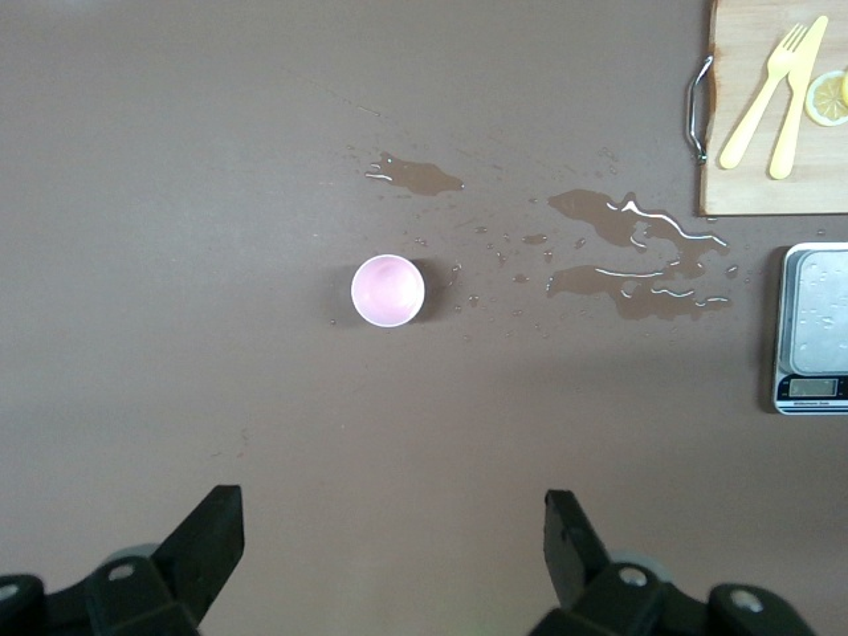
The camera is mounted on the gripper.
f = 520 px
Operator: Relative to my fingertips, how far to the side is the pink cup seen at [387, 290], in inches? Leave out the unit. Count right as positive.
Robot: -1.4
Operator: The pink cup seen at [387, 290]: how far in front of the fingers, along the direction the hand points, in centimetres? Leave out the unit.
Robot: 42.6
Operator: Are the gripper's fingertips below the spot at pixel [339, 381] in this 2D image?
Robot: yes
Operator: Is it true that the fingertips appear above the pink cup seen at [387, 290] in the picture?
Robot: no
